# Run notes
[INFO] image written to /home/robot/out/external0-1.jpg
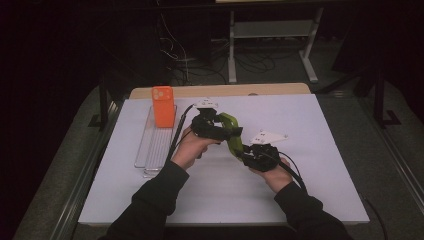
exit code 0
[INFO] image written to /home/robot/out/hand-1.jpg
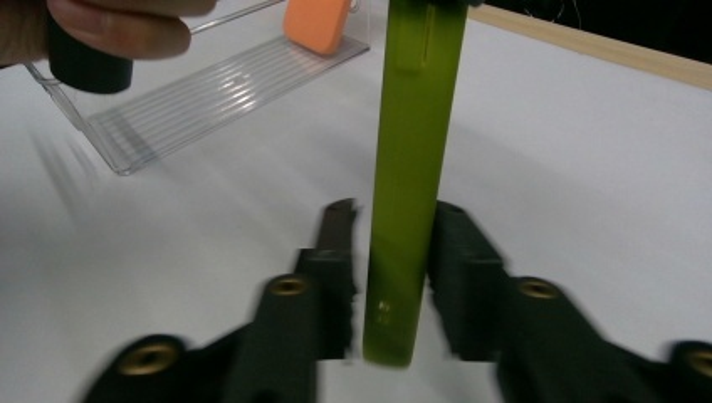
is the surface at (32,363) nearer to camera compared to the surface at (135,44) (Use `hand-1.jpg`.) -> No.
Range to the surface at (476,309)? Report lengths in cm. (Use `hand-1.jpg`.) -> Roughly 7.2 cm.
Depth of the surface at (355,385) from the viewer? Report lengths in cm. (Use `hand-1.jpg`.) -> Roughly 15.5 cm.
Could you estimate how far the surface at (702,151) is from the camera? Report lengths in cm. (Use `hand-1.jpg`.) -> Roughly 23.6 cm.
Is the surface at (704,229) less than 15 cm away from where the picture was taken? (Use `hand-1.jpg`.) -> No.
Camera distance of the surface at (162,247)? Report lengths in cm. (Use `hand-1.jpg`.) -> Roughly 21.2 cm.
